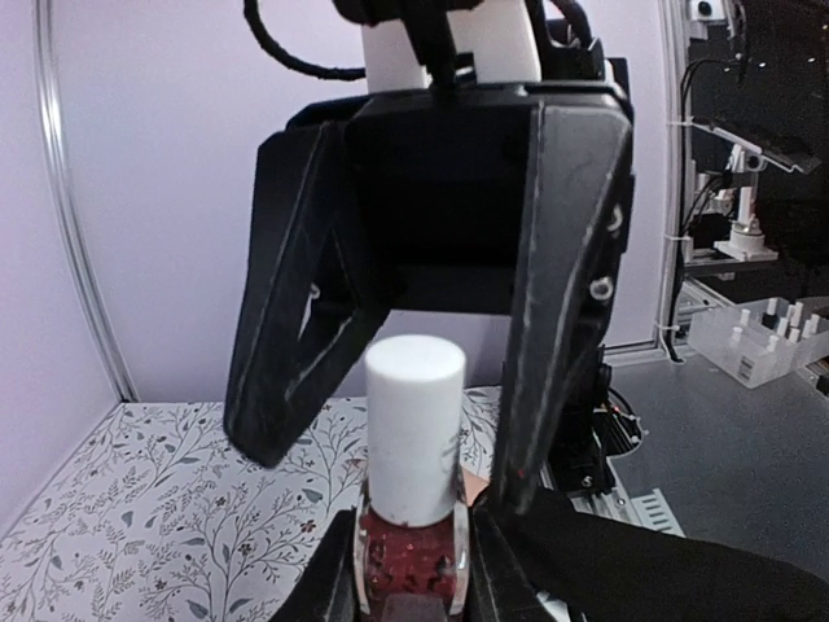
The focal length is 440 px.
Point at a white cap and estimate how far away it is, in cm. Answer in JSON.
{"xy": [416, 369], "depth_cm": 6.3}
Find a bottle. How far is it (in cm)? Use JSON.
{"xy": [412, 518], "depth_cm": 7.0}
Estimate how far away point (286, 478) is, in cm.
51.0
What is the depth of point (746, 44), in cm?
40.6
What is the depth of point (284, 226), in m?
0.090
